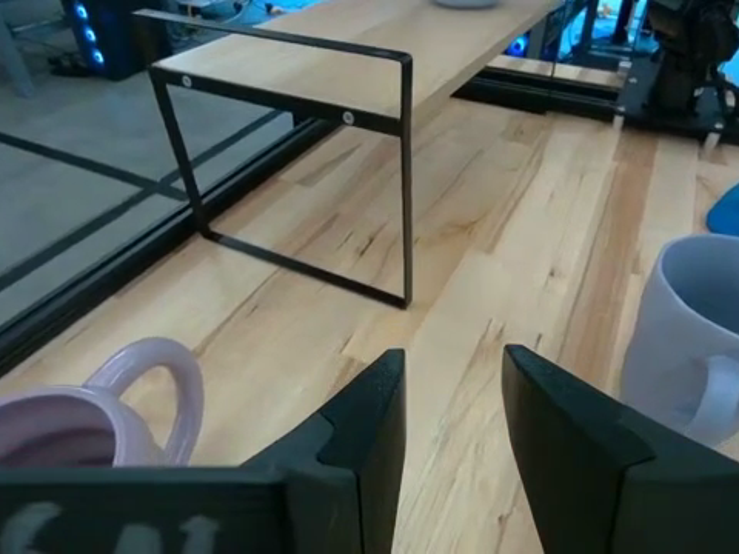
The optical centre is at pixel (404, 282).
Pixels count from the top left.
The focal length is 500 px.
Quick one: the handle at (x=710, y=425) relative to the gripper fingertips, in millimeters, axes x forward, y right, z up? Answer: (118, 130, -47)
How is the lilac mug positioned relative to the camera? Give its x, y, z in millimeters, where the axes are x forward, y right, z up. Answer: (194, -137, -56)
